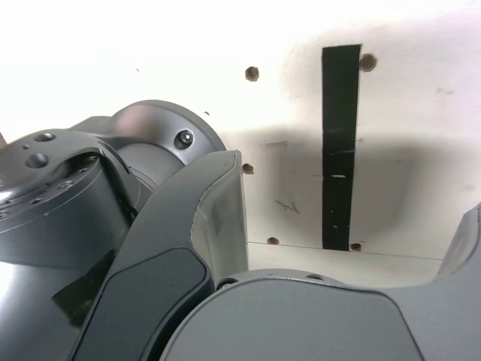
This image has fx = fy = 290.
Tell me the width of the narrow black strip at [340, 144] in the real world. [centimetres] 2.0
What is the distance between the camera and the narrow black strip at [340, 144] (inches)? 7.3
